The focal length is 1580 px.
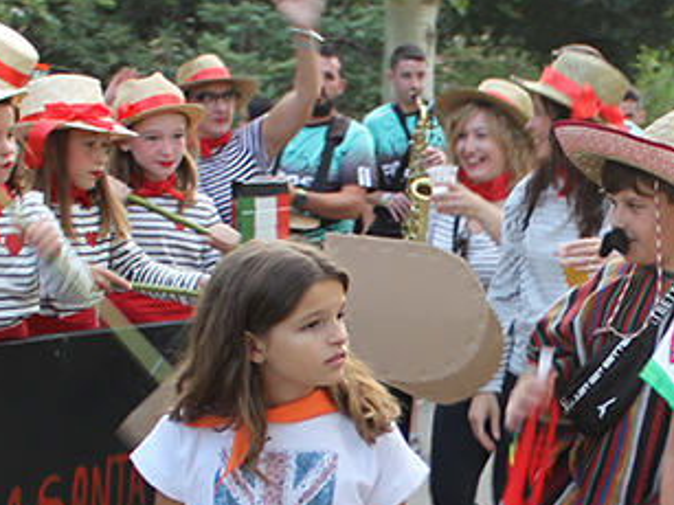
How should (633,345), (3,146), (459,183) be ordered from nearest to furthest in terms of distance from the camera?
(633,345), (3,146), (459,183)

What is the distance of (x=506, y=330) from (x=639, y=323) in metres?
1.34

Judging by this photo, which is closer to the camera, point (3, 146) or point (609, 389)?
point (609, 389)

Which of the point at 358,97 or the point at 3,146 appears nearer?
the point at 3,146

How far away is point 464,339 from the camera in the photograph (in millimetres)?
3996

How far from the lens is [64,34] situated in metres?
19.3

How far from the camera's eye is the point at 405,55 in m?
7.68

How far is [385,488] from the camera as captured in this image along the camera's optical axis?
9.20 ft

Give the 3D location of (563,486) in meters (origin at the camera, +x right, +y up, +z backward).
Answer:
(0.49, -0.51, -3.49)

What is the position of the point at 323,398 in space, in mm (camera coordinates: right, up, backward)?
(-24, -260, -2820)

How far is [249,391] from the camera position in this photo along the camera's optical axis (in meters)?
2.74

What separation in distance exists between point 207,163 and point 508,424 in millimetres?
3779

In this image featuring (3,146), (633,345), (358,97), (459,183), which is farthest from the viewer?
(358,97)

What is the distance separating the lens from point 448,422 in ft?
16.3

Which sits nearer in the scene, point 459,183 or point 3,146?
point 3,146

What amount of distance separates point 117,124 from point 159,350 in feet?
3.96

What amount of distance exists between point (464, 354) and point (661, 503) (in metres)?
1.02

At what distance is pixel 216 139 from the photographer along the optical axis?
7316 millimetres

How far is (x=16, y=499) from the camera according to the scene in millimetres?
3521

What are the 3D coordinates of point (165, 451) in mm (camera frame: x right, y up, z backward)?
(-303, -351, -2789)

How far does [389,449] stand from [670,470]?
1.85 feet

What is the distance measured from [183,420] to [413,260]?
137 centimetres

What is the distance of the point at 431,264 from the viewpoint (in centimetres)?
403
